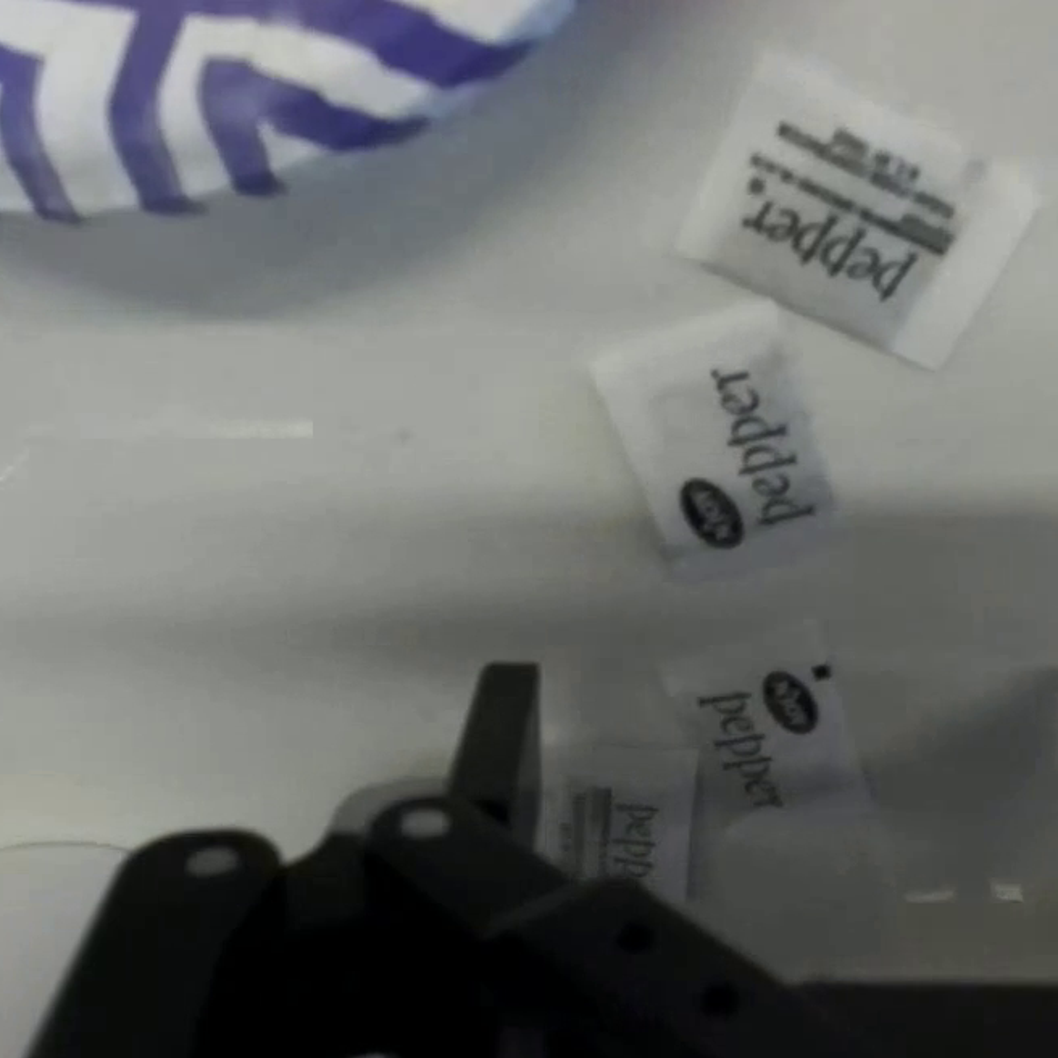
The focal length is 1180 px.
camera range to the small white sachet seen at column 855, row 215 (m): 0.15
